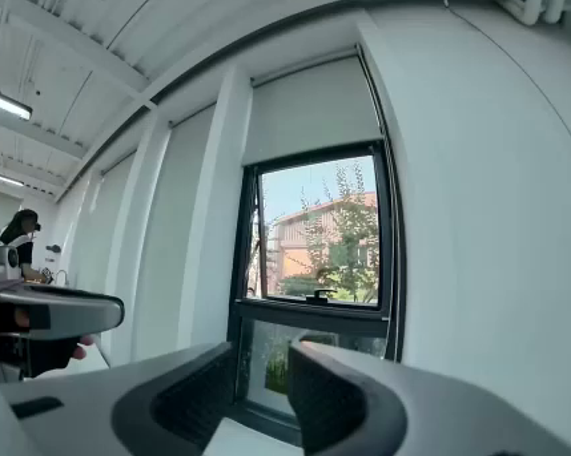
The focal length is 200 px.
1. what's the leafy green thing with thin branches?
a tree outside
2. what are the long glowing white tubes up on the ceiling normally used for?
they're used to light up the room.
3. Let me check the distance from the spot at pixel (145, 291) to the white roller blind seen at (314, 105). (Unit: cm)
around 162.5 cm
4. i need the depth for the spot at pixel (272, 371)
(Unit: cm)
around 100.7 cm
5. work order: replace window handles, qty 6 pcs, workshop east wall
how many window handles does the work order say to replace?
it says to replace 6 pcs.
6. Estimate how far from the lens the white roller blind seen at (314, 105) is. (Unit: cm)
around 100.6 cm
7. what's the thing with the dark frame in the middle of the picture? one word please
window
